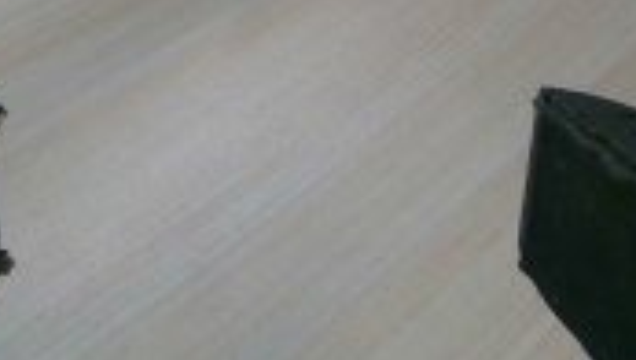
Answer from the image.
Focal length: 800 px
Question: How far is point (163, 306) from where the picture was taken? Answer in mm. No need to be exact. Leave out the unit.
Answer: 183

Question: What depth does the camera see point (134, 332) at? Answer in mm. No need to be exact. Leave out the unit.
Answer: 178

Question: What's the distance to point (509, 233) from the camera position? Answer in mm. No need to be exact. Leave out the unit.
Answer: 219

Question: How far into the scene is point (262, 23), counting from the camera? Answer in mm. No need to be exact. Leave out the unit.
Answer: 232

